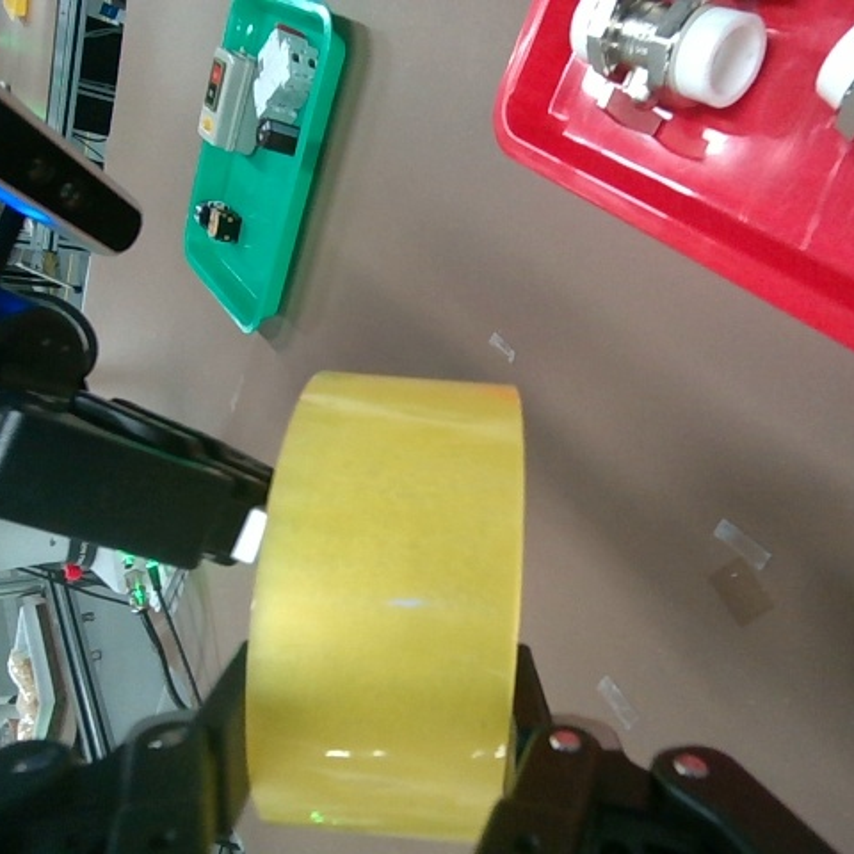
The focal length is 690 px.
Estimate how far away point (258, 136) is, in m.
0.678
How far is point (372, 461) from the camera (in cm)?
14.0
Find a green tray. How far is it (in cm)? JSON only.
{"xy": [265, 185], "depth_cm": 76.9}
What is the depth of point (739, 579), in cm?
35.9
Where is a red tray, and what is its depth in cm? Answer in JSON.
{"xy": [799, 214], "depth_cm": 33.0}
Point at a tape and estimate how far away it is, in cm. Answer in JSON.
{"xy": [388, 573], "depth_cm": 12.9}
